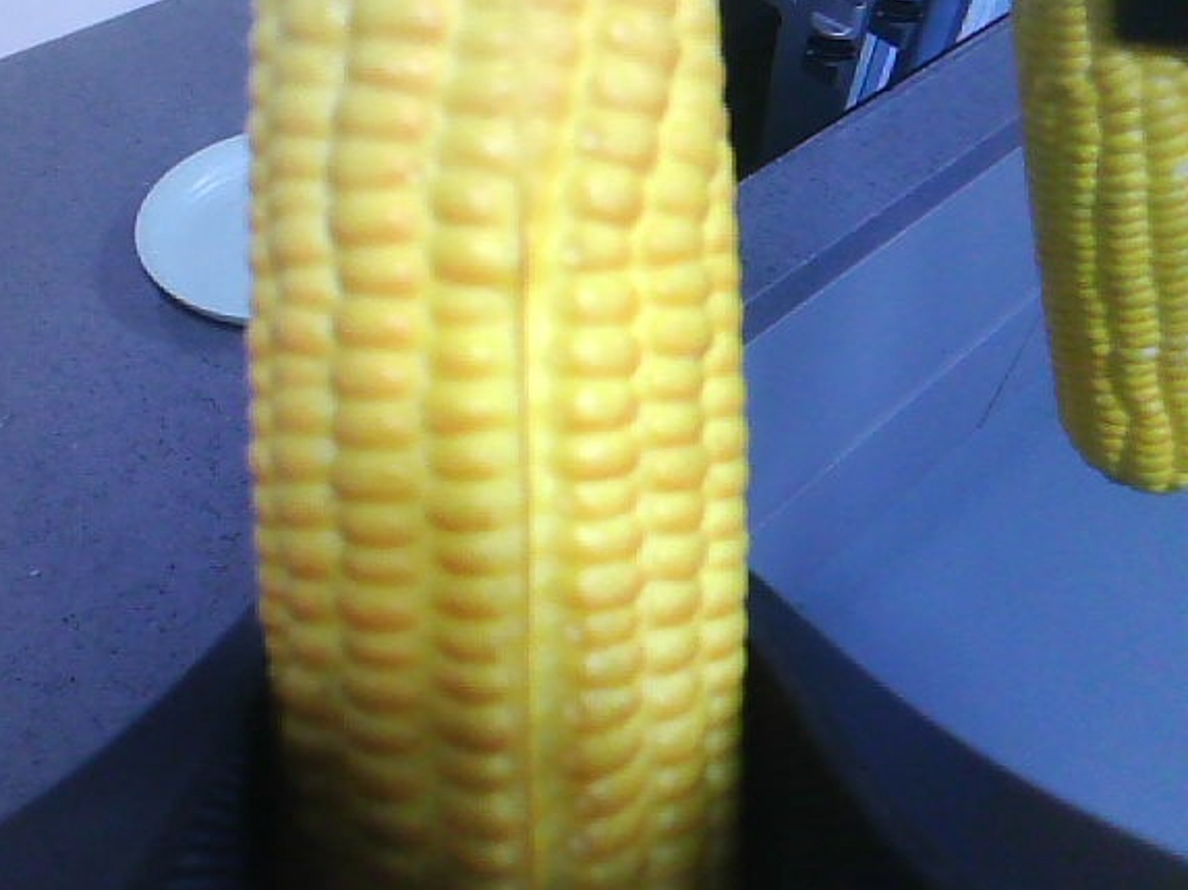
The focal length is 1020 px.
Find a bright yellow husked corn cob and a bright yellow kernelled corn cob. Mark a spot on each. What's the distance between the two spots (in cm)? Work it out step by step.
Bright yellow husked corn cob: at (1101, 98), depth: about 22.7 cm
Bright yellow kernelled corn cob: at (498, 432), depth: about 8.4 cm
Offset across the image: about 14.9 cm
Depth offset = 22.7 - 8.4 = 14.3 cm
Distance = sqrt(offset across the image^2 + depth offset^2) = sqrt(14.9^2 + 14.3^2) = 20.7 cm
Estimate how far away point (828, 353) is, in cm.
79.1
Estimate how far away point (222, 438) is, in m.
0.539
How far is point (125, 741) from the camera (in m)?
0.086
